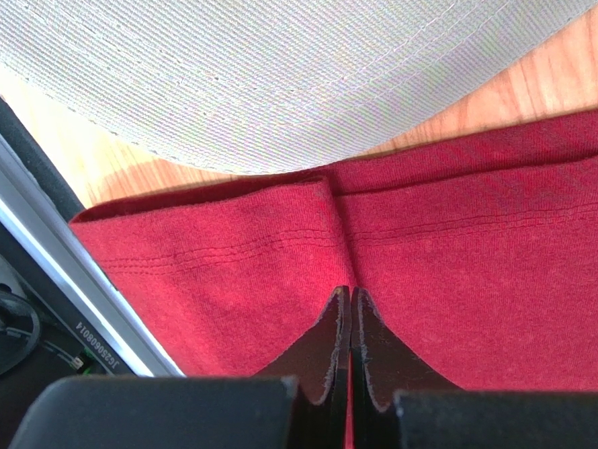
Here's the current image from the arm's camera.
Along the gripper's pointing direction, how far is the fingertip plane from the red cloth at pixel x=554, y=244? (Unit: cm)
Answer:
1.9
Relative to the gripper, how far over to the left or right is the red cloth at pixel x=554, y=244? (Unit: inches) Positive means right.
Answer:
2.8
